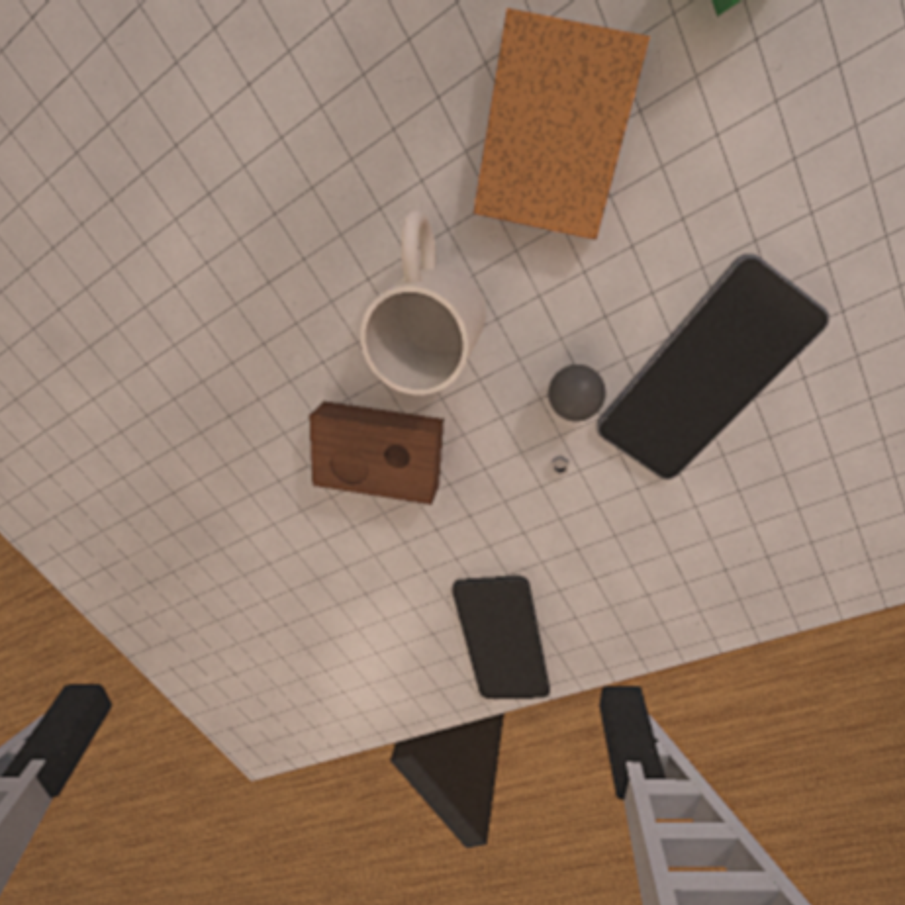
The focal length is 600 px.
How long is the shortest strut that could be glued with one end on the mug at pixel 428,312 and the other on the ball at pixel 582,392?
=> 2 in
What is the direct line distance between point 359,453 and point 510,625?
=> 8 in
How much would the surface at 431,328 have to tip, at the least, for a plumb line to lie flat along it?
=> 90 degrees
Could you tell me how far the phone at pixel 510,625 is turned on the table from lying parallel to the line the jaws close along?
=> 79 degrees
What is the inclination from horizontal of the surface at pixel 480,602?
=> 0 degrees
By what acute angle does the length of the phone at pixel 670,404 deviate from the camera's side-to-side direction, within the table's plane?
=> 58 degrees
